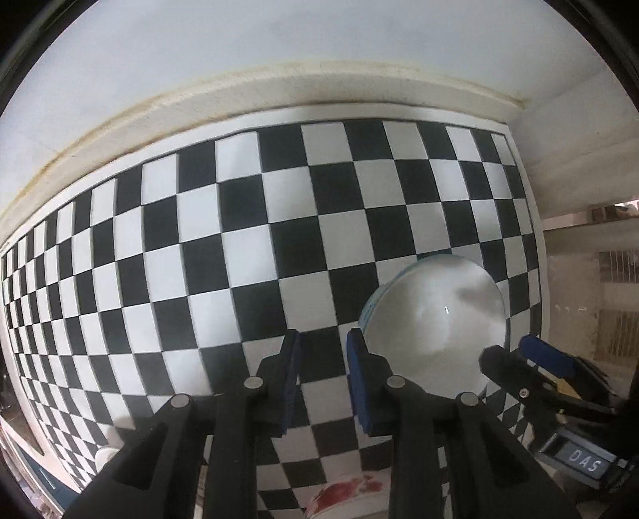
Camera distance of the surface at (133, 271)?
Its depth is about 16.9cm.
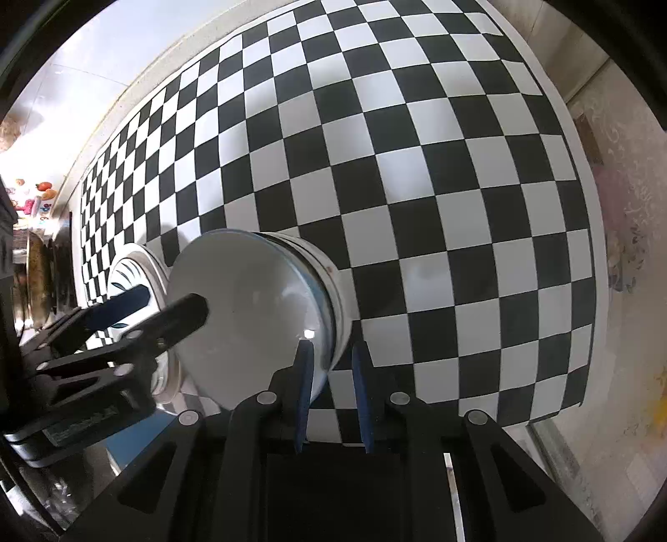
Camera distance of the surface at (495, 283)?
Its depth is about 17.2cm.
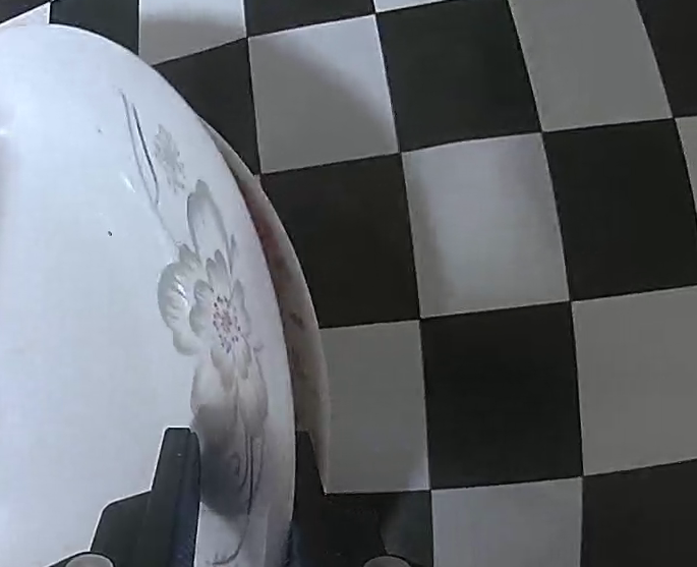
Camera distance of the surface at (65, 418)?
Its depth is about 14.1cm.
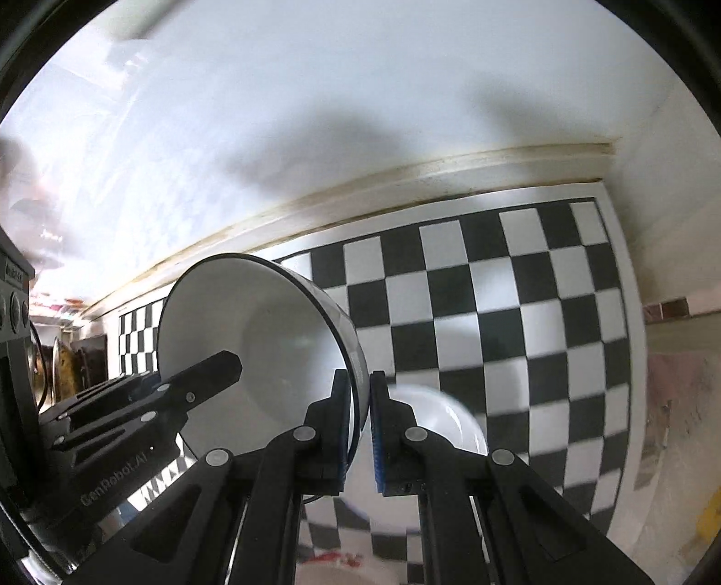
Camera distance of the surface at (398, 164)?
Its depth is about 18.6cm.
